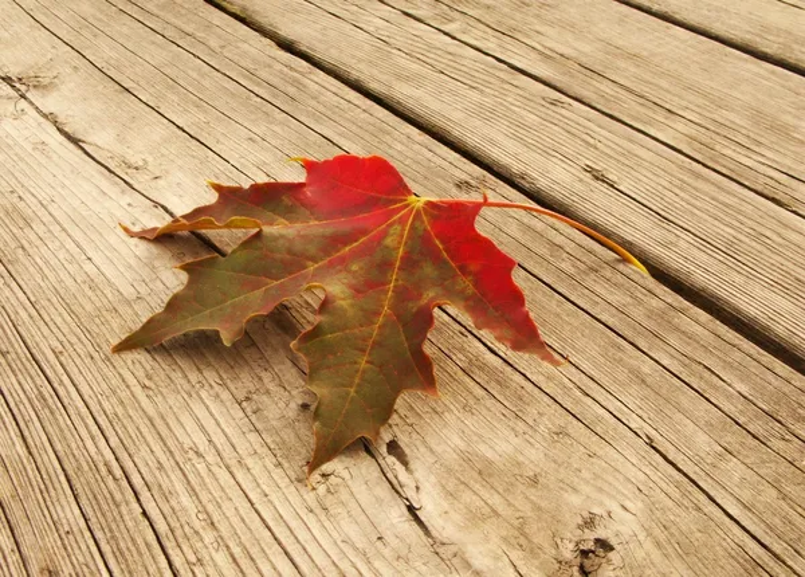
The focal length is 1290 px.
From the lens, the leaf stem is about 28cm away.
